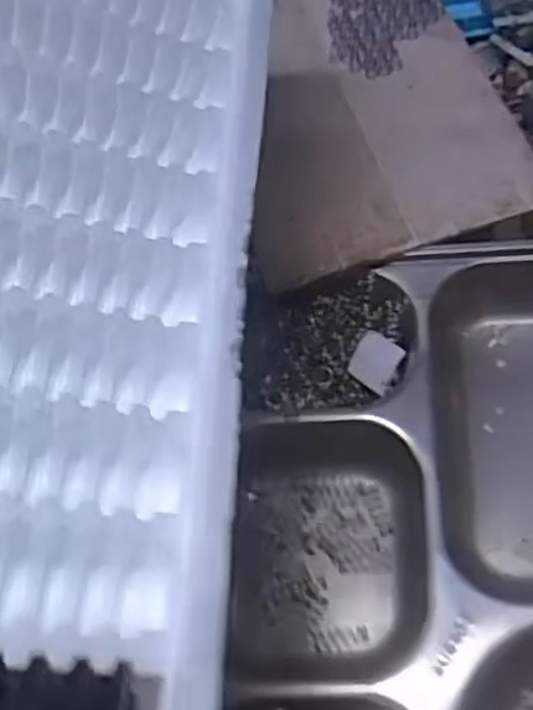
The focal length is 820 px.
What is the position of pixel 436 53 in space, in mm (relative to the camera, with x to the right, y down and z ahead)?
(97, -170, 452)

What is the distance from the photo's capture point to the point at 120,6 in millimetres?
335

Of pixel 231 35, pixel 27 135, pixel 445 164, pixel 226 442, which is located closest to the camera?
pixel 226 442

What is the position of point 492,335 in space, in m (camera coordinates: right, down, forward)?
(0.114, -0.010, 0.401)

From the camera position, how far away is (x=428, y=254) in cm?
38.8

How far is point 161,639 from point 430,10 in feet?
1.275

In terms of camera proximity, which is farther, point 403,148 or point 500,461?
point 403,148

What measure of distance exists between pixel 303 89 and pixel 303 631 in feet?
0.917

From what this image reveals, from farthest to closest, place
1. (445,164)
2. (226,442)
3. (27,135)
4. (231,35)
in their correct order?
(445,164), (231,35), (27,135), (226,442)

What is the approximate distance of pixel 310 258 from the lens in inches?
15.36

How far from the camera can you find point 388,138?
42.5cm

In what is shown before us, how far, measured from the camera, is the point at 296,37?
1.580 ft

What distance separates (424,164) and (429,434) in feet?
0.482

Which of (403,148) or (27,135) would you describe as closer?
(27,135)

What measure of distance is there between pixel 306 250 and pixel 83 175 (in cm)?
12.5

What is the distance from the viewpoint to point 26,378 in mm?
278

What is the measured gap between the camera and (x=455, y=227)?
38.8 centimetres

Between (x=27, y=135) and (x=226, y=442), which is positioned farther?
(x=27, y=135)

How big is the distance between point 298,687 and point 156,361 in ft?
0.447

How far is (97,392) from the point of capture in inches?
11.08

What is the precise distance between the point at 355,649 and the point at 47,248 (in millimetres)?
200

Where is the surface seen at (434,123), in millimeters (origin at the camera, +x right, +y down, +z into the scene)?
(90, -124, 427)

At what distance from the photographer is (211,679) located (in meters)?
0.221
